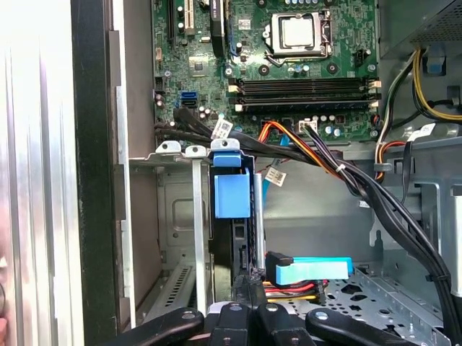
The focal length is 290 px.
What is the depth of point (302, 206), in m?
0.332
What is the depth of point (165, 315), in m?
0.106
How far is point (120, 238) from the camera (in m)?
0.162
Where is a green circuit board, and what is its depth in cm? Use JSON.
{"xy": [178, 55], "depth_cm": 31.1}
